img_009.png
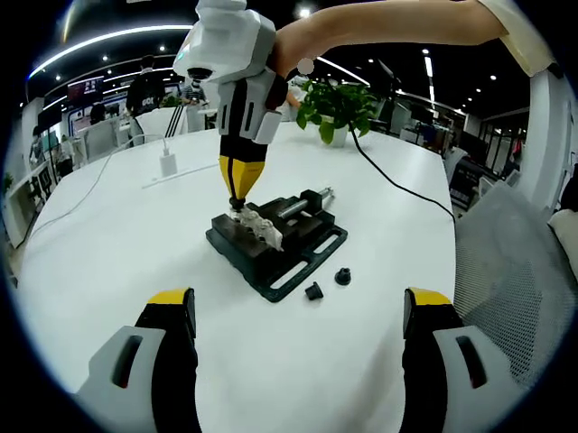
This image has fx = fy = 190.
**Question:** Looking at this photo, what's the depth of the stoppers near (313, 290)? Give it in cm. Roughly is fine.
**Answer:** 18

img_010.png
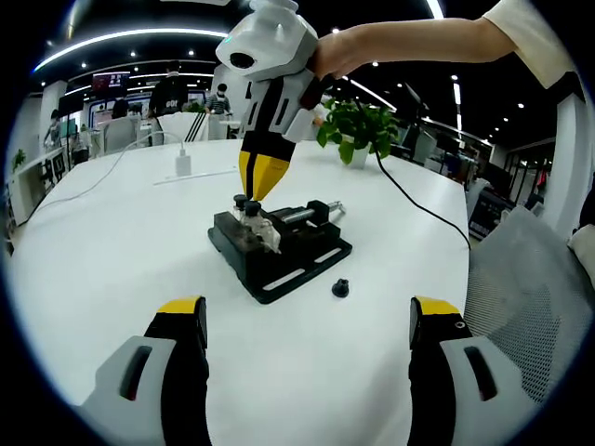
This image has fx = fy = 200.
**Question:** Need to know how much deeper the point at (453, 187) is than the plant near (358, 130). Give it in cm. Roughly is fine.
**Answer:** 40

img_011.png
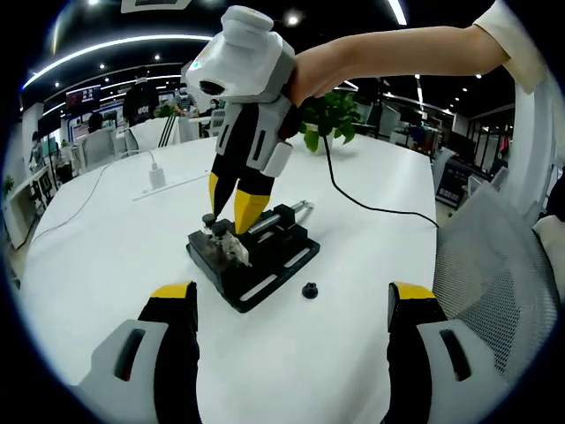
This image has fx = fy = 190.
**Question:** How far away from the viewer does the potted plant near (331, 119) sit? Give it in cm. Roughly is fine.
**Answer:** 68

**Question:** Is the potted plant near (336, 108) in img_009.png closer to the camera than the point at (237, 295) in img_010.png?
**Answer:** no

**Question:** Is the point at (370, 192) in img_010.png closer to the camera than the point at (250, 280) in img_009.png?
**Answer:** no

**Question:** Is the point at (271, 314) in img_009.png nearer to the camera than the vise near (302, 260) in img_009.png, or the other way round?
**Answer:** point at (271, 314) in img_009.png

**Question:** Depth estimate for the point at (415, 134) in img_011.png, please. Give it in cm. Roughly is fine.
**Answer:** 390

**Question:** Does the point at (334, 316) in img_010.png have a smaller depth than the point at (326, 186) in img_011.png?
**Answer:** yes

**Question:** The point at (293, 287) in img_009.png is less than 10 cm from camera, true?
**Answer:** no

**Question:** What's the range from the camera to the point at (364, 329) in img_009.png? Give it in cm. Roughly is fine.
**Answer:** 15

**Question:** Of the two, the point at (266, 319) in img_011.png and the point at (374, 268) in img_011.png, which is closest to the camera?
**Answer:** point at (266, 319) in img_011.png

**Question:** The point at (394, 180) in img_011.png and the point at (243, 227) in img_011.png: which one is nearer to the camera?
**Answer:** point at (243, 227) in img_011.png

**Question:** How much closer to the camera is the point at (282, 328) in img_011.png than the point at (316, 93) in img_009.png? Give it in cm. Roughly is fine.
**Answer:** 51

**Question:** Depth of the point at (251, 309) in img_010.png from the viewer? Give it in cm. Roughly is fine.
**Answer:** 16

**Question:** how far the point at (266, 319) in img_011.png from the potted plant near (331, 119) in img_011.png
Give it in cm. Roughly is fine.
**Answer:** 72

